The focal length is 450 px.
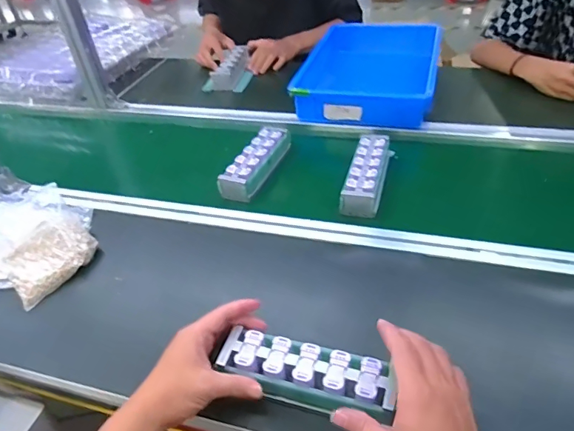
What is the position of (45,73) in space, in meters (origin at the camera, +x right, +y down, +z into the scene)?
(-0.599, -0.351, 1.112)

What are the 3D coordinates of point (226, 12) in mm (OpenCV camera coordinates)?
(-198, -668, 1476)

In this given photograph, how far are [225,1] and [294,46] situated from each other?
0.308 m

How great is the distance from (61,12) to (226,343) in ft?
2.922

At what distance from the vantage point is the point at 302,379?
0.457 meters

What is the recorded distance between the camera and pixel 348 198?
2.396ft

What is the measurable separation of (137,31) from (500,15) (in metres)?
1.070

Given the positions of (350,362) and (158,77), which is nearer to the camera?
(350,362)

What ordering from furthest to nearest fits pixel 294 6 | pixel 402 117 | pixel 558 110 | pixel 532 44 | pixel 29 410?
pixel 294 6
pixel 532 44
pixel 558 110
pixel 402 117
pixel 29 410

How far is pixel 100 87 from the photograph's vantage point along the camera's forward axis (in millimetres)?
1104

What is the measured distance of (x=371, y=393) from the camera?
44.2 cm

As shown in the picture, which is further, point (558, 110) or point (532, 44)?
point (532, 44)

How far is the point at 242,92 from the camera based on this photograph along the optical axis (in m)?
1.222

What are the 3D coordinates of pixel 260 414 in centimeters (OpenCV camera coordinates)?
(-2.9, 22.1, 49.8)

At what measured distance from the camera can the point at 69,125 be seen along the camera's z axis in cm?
117.4

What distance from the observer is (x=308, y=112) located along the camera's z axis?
980 millimetres

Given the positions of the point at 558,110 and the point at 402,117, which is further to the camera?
the point at 558,110

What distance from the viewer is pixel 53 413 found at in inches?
24.11

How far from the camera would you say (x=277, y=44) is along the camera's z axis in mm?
1316

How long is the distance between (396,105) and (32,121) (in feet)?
3.142

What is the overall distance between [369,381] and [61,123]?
107.7 centimetres

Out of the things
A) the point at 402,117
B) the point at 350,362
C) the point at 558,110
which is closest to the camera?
the point at 350,362

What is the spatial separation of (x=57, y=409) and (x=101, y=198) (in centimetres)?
33.1
